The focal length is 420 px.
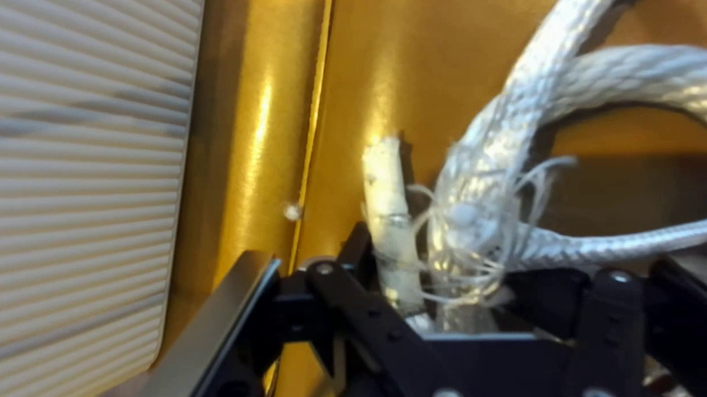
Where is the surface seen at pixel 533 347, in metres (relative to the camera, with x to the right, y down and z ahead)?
(0.038, 0.032, 0.090)

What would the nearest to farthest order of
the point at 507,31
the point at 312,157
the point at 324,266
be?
the point at 324,266, the point at 507,31, the point at 312,157

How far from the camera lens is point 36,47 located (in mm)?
138

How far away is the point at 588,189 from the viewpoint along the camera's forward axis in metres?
0.14

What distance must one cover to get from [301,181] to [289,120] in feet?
0.09

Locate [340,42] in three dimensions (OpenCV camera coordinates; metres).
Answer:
(-0.006, -0.066, 0.178)

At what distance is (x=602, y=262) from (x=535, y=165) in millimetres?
39

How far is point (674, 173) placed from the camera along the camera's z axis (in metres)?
0.14

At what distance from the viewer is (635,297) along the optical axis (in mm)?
99

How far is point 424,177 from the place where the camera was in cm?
16.5

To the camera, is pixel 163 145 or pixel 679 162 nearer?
pixel 679 162

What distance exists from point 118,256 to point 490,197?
153mm

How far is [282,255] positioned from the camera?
18.9cm

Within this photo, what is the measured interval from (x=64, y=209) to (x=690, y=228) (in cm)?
21.0

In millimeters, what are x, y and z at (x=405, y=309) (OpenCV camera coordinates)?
(18, 39, 147)

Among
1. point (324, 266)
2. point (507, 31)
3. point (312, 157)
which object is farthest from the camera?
point (312, 157)

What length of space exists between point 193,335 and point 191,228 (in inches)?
4.72

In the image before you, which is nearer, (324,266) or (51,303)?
(324,266)

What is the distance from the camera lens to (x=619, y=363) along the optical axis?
76mm

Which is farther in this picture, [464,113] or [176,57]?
[176,57]

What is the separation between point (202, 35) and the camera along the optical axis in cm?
20.1

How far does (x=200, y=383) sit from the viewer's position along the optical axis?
0.08 meters

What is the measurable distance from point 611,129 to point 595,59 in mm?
25
